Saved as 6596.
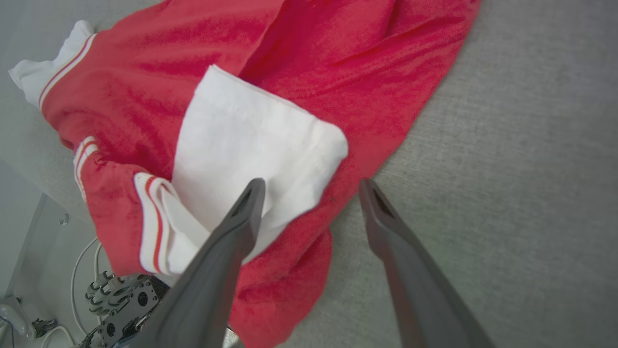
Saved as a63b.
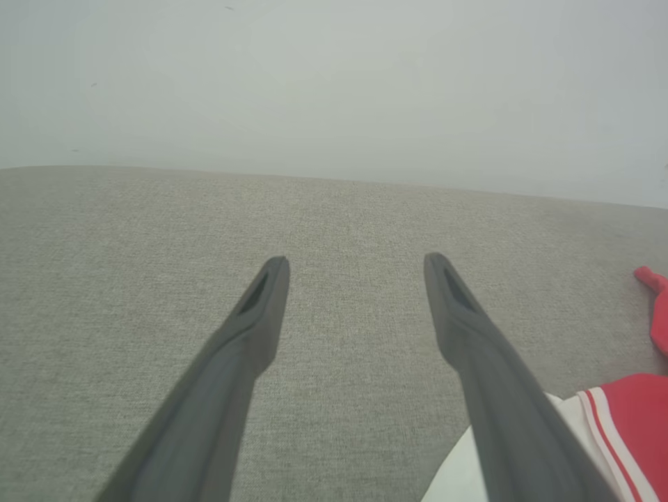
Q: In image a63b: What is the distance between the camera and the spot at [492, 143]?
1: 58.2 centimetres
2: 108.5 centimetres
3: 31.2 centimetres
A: 1
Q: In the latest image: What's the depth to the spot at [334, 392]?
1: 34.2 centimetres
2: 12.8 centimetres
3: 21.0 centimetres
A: 3
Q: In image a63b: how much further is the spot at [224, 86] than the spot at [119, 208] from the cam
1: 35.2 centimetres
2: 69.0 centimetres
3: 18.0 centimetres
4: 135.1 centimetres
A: 3
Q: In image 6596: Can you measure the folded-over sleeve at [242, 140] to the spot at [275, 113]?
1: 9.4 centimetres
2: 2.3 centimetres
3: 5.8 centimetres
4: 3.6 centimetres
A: 2
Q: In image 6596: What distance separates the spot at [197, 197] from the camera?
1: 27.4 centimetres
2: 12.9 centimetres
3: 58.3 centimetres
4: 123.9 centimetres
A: 2
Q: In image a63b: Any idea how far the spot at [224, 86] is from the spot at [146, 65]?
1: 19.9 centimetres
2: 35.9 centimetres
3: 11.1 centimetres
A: 3
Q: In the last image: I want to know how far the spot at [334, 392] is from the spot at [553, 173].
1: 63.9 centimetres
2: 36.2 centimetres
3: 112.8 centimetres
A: 1
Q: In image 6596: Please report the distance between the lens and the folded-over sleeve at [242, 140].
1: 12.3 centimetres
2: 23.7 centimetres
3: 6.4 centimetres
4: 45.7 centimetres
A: 1
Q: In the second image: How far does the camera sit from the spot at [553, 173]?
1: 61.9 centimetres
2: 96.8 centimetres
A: 1
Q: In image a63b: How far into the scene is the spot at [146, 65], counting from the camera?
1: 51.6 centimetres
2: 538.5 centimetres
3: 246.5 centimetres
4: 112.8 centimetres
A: 1
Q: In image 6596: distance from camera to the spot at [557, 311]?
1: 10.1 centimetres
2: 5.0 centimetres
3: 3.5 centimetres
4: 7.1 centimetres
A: 1
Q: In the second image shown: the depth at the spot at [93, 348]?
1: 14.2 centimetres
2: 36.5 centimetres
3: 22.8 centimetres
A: 3
